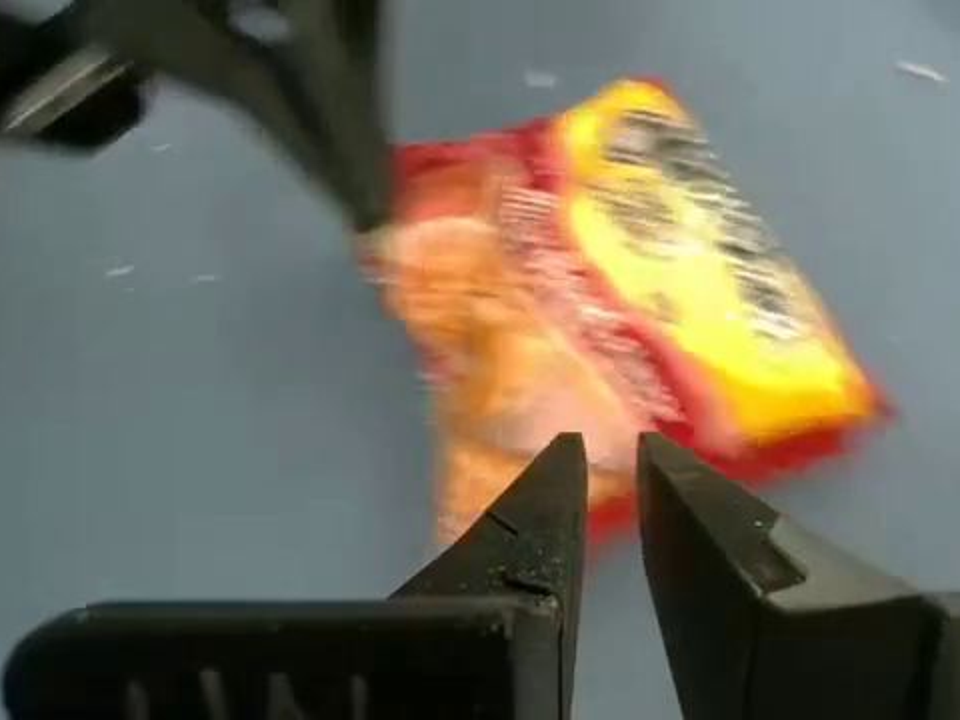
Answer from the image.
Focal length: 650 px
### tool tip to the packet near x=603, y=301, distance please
2.7 inches.

